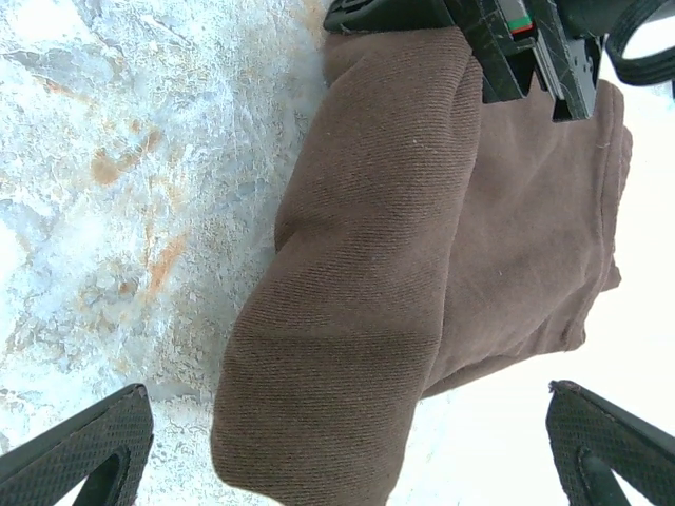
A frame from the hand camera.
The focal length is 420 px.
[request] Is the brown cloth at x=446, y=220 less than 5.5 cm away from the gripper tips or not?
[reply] No
